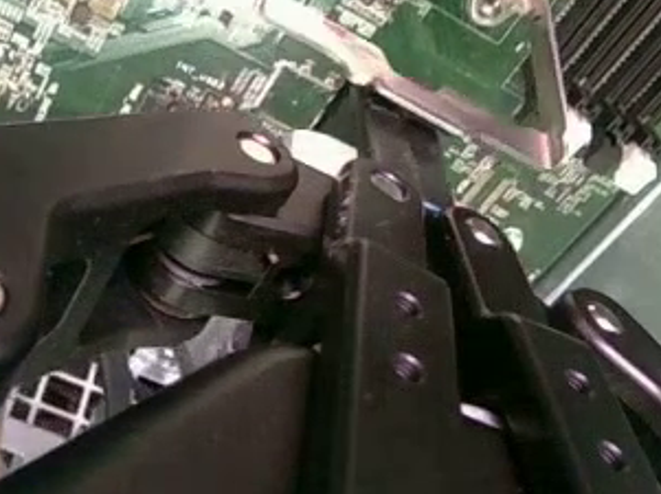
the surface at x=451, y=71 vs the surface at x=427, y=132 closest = the surface at x=427, y=132
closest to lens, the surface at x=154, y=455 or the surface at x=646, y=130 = the surface at x=154, y=455
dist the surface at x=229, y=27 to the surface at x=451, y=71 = 5.4 cm
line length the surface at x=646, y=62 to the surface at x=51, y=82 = 14.3 cm
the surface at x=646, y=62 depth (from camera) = 20.4 cm
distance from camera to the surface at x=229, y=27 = 20.2 cm
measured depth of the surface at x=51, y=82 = 21.0 cm
